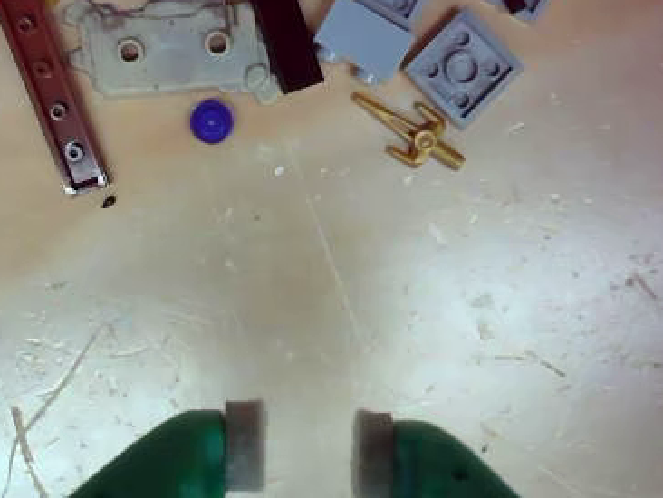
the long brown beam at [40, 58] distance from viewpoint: 11 cm
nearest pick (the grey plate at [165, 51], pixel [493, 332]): the grey plate at [165, 51]
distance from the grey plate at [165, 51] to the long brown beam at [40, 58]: 2 cm
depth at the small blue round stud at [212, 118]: 12 cm
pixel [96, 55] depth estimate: 12 cm
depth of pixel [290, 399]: 14 cm
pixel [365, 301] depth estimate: 13 cm
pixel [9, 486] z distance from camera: 13 cm
